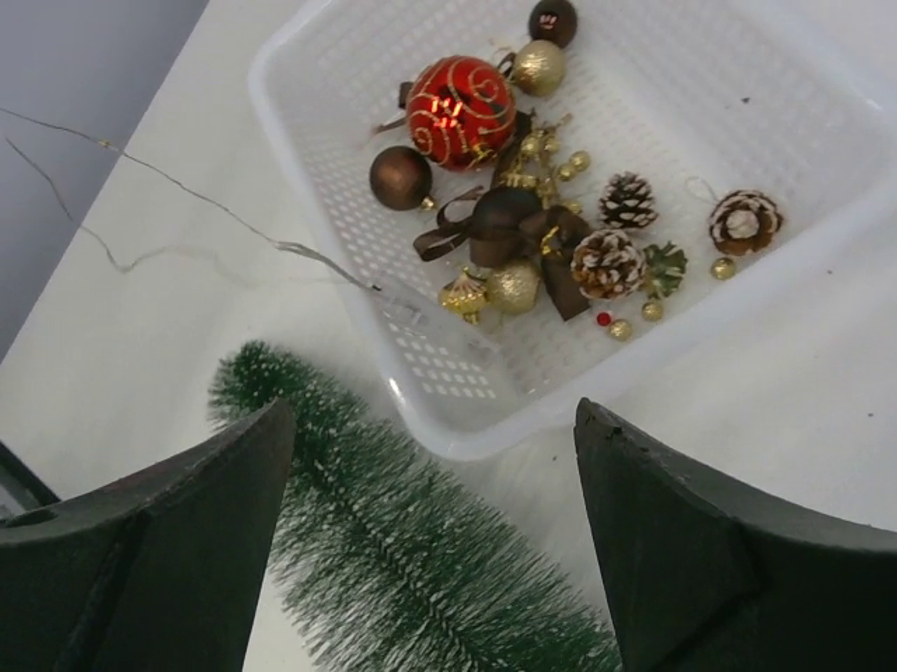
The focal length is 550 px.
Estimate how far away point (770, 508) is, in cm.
8.0
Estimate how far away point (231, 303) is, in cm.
48.3
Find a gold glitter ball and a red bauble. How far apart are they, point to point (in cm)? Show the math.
Gold glitter ball: pixel (723, 265), depth ≈ 32.4 cm
Red bauble: pixel (459, 105), depth ≈ 35.4 cm
Offset across the image ≈ 19.0 cm
Depth offset = 35.4 − 32.4 = 3.0 cm
Distance = √(offset across the image² + depth offset²) = √(19.0² + 3.0²) = 19.2 cm
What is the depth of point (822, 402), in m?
0.30
